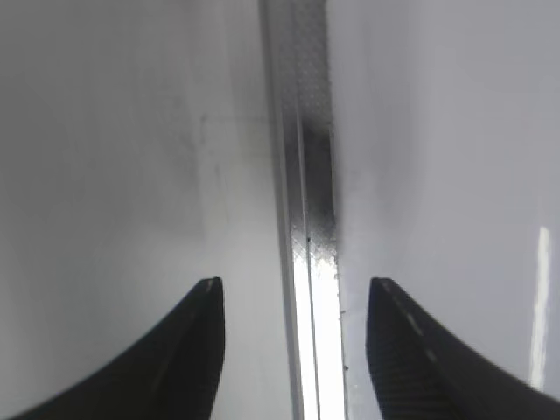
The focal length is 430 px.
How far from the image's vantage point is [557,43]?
5.76 inches

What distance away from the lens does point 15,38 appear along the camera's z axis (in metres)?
0.130

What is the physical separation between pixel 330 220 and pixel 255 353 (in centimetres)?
5.8

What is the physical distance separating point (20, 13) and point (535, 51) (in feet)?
0.537

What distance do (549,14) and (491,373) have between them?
12.6cm

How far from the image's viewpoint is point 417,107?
0.479 ft

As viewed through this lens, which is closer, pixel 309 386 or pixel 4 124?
pixel 4 124

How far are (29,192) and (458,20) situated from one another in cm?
15.0

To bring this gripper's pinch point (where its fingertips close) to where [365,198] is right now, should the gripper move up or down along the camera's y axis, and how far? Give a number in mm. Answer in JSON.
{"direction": "up", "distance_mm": 31}

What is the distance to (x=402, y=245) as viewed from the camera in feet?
0.514

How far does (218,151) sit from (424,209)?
2.99 inches

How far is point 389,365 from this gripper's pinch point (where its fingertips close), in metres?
0.033

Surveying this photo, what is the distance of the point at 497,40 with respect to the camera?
14.4 centimetres

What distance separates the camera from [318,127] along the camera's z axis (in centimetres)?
14.4

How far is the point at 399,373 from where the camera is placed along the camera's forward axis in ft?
0.300

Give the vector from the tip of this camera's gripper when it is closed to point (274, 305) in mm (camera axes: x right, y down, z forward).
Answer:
(-4, 9, 38)

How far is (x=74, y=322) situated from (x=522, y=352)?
0.171m

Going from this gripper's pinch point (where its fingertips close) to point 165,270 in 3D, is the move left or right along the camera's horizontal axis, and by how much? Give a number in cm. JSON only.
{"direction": "left", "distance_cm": 4.3}

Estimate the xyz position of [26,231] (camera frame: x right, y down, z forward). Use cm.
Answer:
(-8.4, 1.2, 14.3)

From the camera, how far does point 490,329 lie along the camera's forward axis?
0.169 metres

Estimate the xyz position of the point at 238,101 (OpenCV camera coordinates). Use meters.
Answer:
(-0.014, -0.031, 0.141)

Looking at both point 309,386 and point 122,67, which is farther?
point 309,386

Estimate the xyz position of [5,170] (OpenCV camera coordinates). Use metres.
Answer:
(-0.087, -0.008, 0.138)

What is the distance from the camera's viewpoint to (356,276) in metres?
0.158
